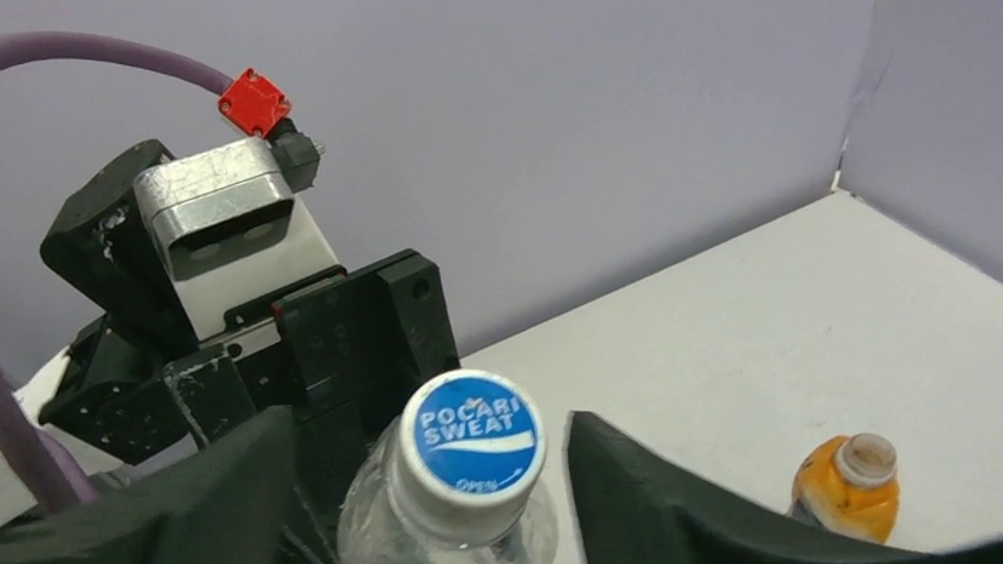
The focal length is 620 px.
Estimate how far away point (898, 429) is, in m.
0.603
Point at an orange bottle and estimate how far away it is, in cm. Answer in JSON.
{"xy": [848, 489], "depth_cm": 38.8}
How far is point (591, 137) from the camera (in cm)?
67.1
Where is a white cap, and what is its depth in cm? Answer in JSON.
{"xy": [470, 456], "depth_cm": 11.9}
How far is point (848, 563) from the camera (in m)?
0.048
